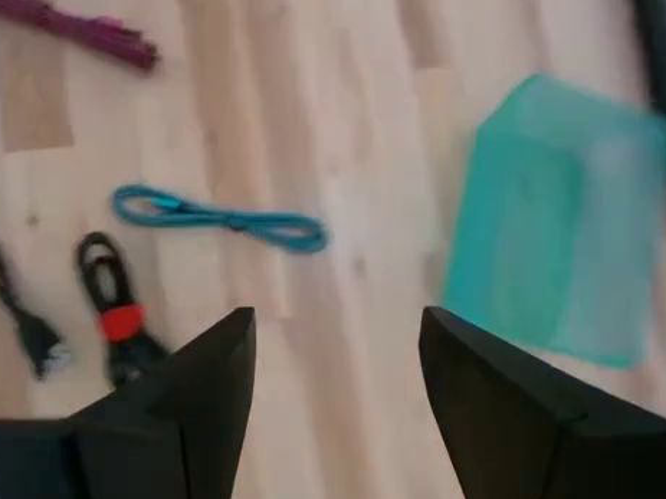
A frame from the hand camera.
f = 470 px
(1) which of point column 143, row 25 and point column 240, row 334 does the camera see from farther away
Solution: Point column 143, row 25
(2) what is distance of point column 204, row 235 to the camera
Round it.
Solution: 13 inches
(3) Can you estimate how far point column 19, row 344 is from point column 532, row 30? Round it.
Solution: 19 inches
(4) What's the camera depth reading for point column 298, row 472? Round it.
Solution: 13 inches
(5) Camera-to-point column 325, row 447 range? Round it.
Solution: 13 inches
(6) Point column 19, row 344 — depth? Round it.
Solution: 11 inches
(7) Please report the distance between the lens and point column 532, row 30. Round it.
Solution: 16 inches
